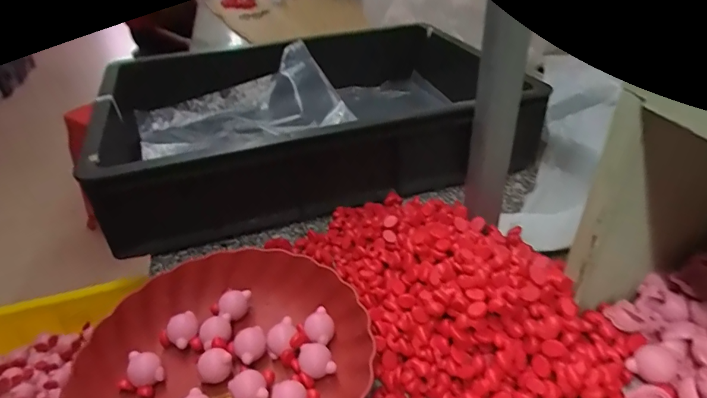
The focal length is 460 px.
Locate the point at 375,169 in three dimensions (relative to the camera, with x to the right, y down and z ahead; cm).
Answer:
(2.8, -3.8, 58.6)

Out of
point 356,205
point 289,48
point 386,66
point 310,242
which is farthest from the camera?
point 386,66

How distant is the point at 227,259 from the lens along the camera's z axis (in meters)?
0.481

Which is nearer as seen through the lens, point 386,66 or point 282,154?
point 282,154

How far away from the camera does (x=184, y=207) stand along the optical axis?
549mm

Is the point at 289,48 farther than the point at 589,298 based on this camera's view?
Yes

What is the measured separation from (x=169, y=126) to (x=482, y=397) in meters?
0.773

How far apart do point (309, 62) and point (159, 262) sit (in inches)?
18.66

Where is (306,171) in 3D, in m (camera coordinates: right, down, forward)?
(-0.060, -0.035, 0.588)

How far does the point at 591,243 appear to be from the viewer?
14.60 inches

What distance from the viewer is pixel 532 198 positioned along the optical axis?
0.599m

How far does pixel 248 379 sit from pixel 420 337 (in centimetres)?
15.0

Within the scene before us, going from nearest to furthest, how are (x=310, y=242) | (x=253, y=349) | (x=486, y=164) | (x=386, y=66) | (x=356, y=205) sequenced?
(x=253, y=349) < (x=486, y=164) < (x=310, y=242) < (x=356, y=205) < (x=386, y=66)

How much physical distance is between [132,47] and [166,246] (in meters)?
2.307

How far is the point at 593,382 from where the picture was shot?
34.4cm

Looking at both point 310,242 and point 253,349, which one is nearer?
point 253,349

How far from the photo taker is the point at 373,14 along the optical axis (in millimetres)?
1144

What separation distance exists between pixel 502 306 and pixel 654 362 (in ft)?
0.389

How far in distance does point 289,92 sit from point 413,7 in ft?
1.488

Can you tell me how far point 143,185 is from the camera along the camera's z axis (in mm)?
493

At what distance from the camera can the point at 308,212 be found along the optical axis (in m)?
0.597

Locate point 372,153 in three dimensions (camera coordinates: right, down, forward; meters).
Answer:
(0.023, -0.056, 0.565)

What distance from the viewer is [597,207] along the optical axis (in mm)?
357
